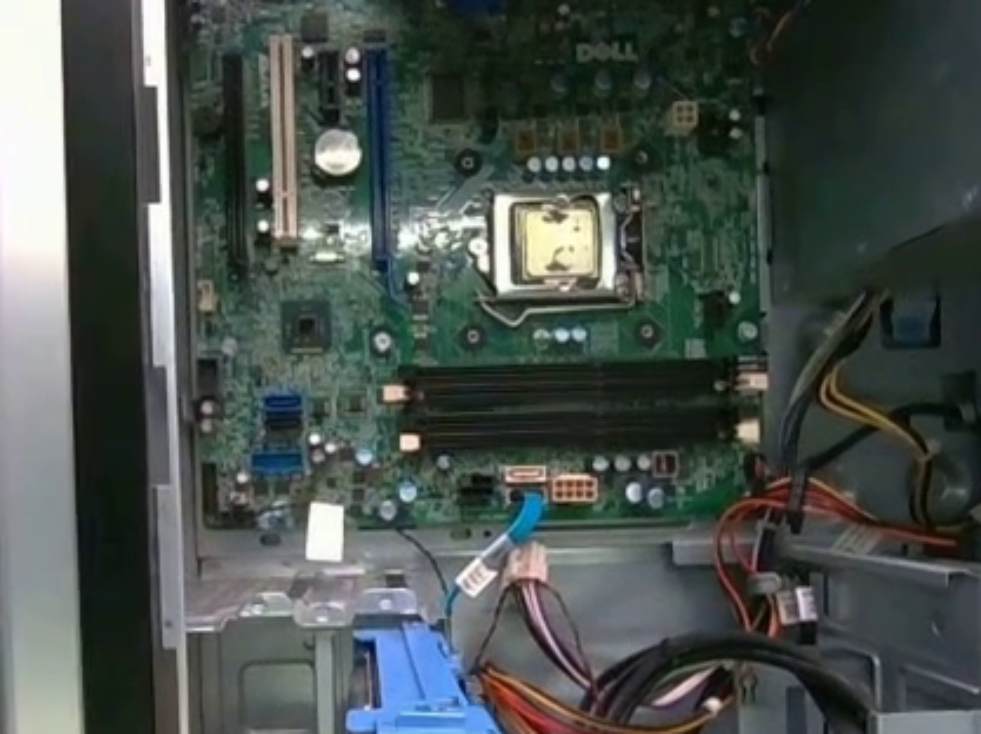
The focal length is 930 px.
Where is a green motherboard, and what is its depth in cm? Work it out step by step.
Position in the image: (474, 288)
Edges: (197, 252), (757, 241)
Size in pixels = √((757 - 197)² + (252 - 241)²) = 560 px
Real size ≈ 24.3 cm
Depth = focal length · real size / size in pixels = 930 · 24.3 / 560 = 40.4 cm
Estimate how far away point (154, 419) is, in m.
0.249
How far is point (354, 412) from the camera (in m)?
0.402
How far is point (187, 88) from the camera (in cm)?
40.0
